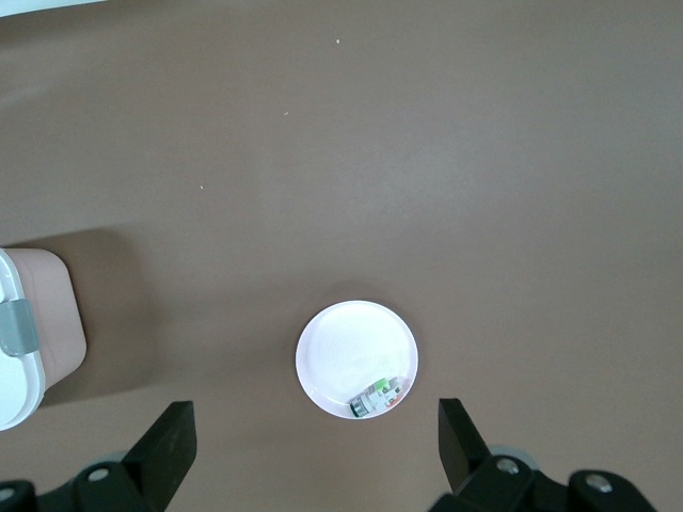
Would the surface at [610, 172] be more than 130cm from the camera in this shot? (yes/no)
no

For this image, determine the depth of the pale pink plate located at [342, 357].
Maybe 63.2cm.

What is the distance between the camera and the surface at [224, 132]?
I'd estimate 61.0cm.

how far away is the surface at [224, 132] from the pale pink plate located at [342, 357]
About 38.1cm, straight-line.

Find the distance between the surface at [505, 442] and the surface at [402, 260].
That's roughly 33.3cm.

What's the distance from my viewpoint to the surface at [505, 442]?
It's about 65.0cm away.

